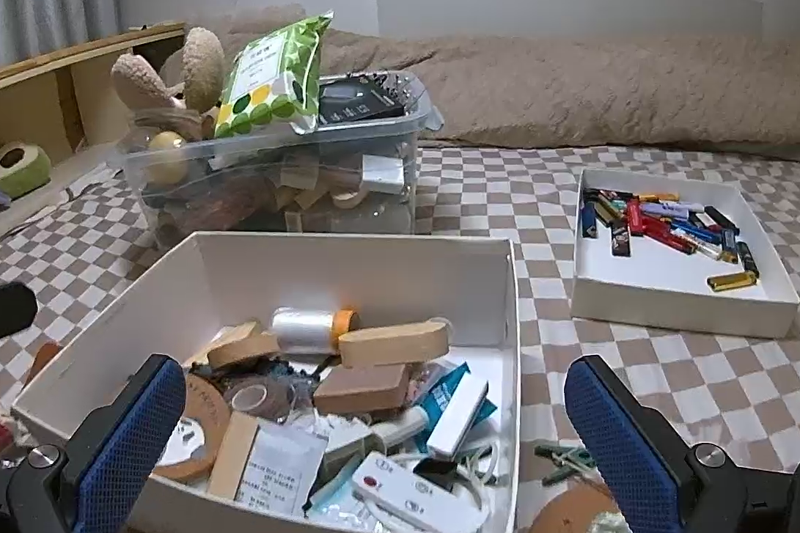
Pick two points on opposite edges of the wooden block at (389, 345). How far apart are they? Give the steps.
True size ≈ 8.9 cm
Endpoints: (339, 352), (448, 338)
Size in pixels = √((448 − 339)² + (352 − 338)²) = 110 px
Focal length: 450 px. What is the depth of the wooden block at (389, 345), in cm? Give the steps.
Distance from the camera = focal length × true size / size in pixels = 450 × 8.9 / 110 = 36.4 cm
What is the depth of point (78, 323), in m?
0.469
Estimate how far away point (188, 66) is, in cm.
44.6
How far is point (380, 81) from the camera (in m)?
0.549
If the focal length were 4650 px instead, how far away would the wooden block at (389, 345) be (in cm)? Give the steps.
Distance from the camera = focal length × true size / size in pixels = 4650 × 8.9 / 110 = 376.2 cm
